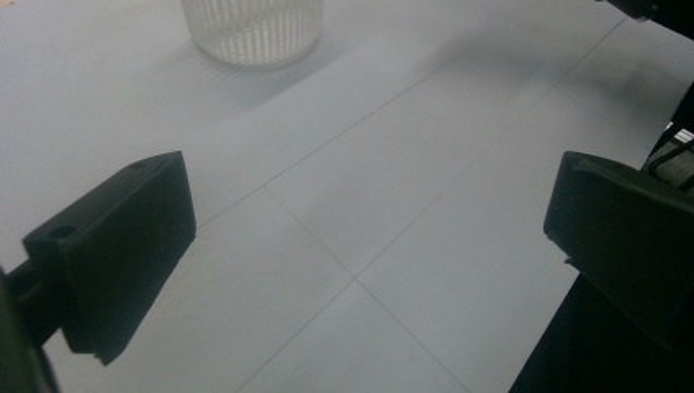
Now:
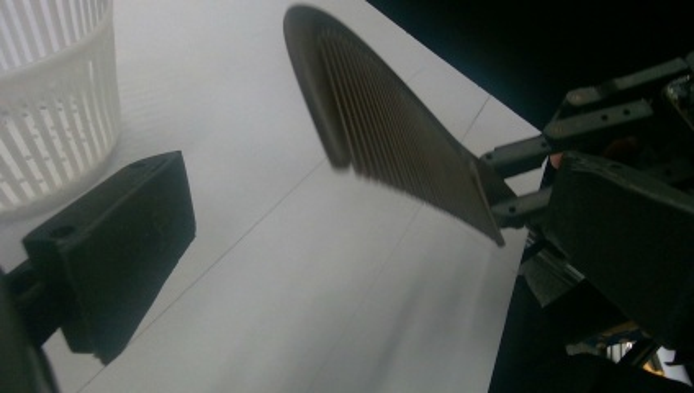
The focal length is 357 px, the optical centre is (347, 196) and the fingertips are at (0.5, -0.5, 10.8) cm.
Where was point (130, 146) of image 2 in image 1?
[326, 39]
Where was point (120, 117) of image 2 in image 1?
[322, 17]
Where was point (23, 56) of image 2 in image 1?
out of view
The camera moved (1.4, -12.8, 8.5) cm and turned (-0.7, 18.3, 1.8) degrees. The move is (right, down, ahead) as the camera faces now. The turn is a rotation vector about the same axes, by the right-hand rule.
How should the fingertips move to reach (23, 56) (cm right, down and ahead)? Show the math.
In image 1: out of view, so can't triangulate
Estimated depth ≈ 22.1 cm
Right of the camera ≈ -20.2 cm
Down from the camera ≈ -8.8 cm
Offset = (right, down, depth) - fingertips = (-20.2, -8.8, 22.1) - (0.5, -0.5, 10.8) = (-20.7, -8.3, 11.3) cm
Would closing now pinch that exact spot? no
